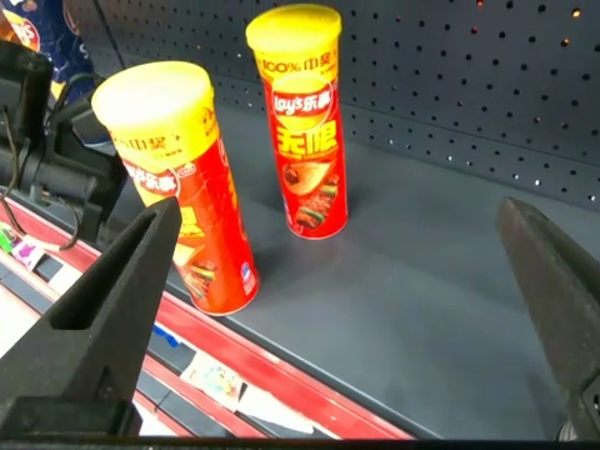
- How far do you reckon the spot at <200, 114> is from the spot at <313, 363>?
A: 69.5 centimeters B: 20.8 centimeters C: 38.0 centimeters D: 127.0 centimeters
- B
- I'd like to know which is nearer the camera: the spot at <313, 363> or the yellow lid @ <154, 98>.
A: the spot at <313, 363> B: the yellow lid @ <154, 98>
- B
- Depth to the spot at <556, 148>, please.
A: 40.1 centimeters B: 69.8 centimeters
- A
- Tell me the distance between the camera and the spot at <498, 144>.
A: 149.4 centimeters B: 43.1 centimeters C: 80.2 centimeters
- B
